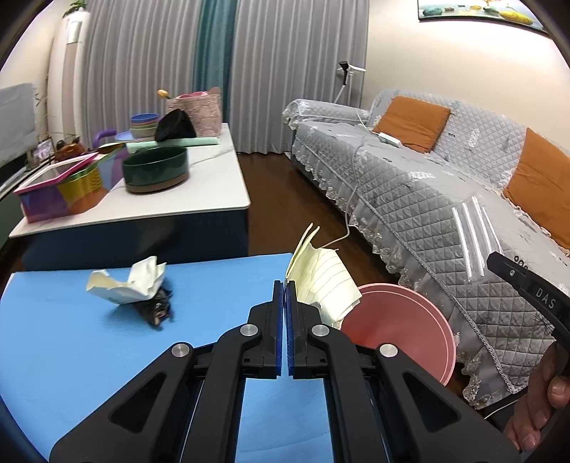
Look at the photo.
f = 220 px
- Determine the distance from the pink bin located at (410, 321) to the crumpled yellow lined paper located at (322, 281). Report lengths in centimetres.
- 37.7cm
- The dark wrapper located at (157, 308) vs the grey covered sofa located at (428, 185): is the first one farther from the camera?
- nope
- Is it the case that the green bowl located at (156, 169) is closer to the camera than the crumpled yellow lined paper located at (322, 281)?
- nope
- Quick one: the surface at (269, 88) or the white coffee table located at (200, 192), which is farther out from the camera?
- the surface at (269, 88)
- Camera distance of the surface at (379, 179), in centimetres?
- 75.6cm
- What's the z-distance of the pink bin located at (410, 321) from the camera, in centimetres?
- 38.4cm
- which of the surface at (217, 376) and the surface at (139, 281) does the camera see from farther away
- the surface at (139, 281)
